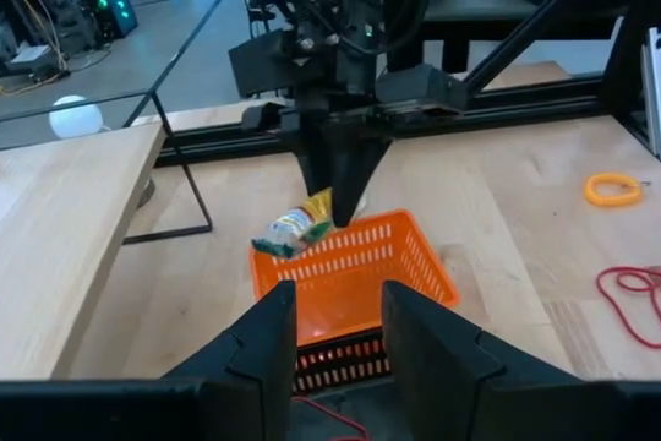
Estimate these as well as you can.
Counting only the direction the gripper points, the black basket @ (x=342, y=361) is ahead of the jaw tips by 15.0 centimetres.
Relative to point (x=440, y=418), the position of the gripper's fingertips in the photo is higher.
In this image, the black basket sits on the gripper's right.
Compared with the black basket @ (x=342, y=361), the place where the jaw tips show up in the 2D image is higher.
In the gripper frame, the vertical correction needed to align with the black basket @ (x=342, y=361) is 14.5 centimetres down.
